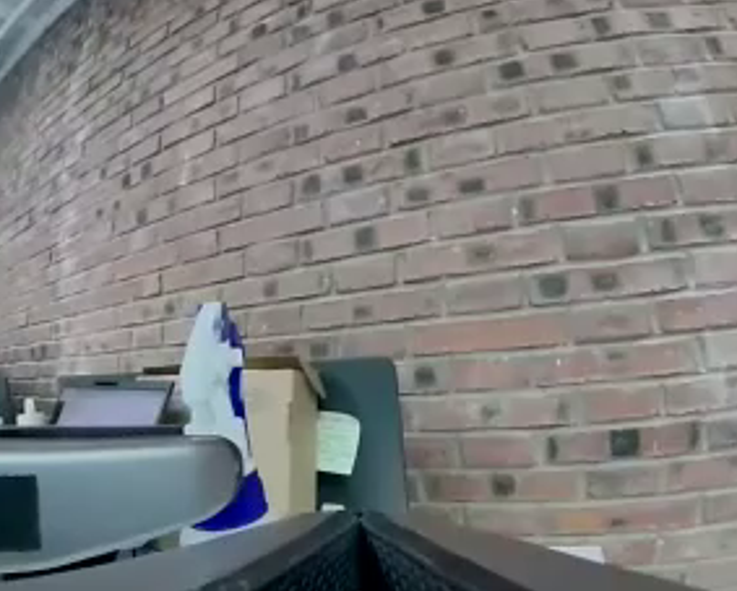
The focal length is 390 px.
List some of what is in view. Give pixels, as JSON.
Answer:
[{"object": "bottle", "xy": [212, 384]}]

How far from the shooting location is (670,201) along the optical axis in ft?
1.541

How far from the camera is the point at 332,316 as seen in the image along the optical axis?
65.1cm

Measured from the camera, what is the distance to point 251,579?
0.063 meters

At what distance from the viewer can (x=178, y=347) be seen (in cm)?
77.8

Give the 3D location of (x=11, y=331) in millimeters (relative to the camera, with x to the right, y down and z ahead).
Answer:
(-1275, 122, 1117)

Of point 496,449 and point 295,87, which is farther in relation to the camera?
point 295,87

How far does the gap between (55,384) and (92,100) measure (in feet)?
2.832

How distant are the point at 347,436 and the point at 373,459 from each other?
43 millimetres

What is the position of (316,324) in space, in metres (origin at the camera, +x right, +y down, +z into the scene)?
(-0.088, 0.049, 0.660)

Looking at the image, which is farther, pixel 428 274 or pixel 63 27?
pixel 63 27

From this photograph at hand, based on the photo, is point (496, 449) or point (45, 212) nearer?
point (496, 449)

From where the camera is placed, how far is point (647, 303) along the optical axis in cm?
47.7

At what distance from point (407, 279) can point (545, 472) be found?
353 millimetres

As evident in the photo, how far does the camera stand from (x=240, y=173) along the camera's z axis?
2.427ft

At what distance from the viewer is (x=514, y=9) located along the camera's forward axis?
56.0 centimetres

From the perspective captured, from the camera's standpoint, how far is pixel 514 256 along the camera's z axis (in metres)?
0.549

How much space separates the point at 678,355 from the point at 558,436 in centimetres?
20.2
